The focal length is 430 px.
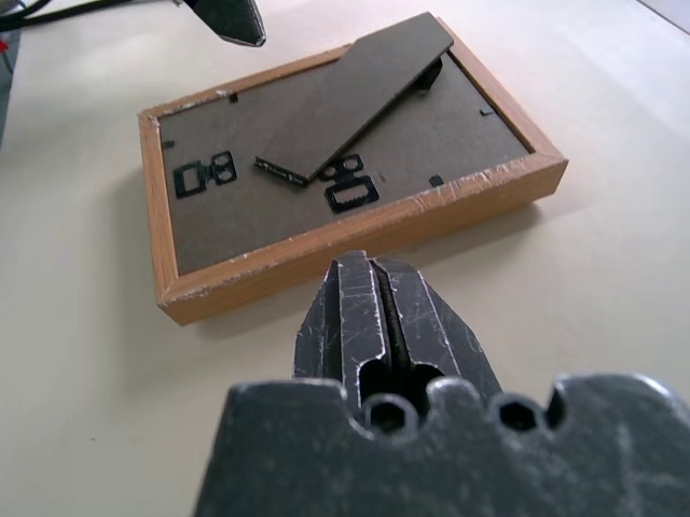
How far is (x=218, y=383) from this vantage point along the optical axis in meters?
0.164

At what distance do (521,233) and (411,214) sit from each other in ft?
0.171

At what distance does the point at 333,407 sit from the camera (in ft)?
0.150

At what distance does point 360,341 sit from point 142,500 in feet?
0.416

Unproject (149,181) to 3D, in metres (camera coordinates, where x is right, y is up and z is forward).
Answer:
(-0.093, 0.038, 0.207)

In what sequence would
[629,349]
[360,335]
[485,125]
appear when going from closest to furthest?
[360,335], [629,349], [485,125]

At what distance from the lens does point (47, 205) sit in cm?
23.7

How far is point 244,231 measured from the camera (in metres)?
0.182

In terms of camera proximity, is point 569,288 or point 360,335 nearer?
point 360,335

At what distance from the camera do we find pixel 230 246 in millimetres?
179

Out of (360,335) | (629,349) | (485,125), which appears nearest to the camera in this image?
(360,335)

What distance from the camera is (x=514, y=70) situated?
0.828ft

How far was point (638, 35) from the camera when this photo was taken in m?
0.257

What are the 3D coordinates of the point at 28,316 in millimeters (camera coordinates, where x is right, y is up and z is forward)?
(-143, -27, 193)

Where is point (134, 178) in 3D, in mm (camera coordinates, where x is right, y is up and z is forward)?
(-118, 46, 243)

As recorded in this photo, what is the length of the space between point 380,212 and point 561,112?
0.128 m

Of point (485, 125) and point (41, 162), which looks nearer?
point (485, 125)

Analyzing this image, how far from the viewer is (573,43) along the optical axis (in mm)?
262

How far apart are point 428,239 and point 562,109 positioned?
0.377ft

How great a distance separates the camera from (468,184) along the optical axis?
0.179 m

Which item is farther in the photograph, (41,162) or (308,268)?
(41,162)

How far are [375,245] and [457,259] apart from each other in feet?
0.117

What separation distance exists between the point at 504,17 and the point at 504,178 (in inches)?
7.07
